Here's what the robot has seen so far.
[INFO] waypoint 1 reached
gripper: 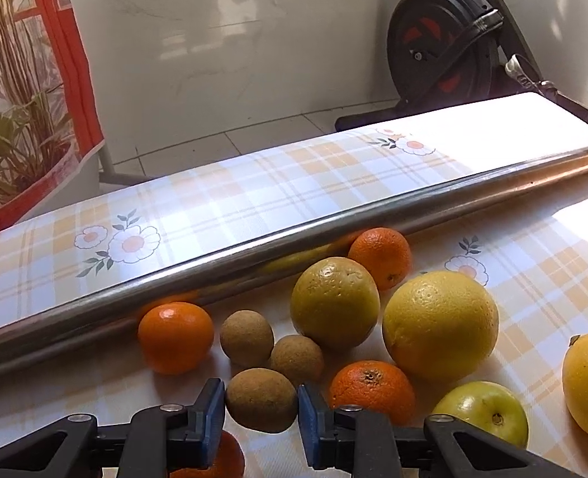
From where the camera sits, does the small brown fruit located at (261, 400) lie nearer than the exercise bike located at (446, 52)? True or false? True.
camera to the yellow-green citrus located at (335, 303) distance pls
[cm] 19.6 cm.
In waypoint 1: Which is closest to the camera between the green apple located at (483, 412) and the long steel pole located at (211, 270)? The green apple.
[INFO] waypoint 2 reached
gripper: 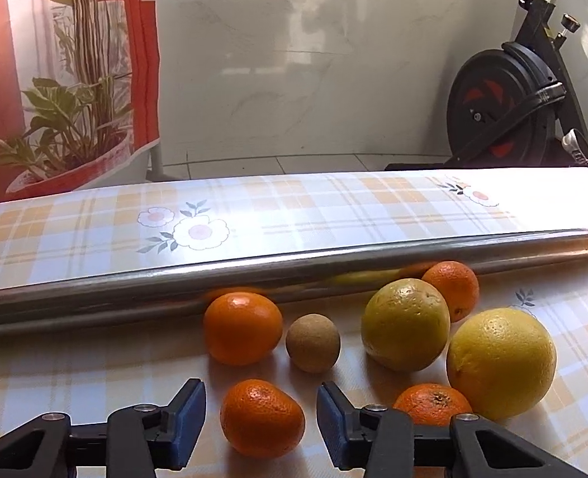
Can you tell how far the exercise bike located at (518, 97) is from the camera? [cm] 103.9 cm.
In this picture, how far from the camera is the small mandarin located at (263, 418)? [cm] 15.0 cm.
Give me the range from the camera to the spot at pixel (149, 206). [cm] 30.6 cm.
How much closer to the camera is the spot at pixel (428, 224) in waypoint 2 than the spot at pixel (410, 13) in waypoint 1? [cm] 84.3 cm.
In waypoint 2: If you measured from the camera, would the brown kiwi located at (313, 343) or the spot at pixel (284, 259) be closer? The brown kiwi located at (313, 343).
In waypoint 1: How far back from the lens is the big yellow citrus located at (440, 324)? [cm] 17.5 cm.
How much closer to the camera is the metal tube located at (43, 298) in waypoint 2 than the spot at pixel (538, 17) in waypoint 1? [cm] 82.4 cm.
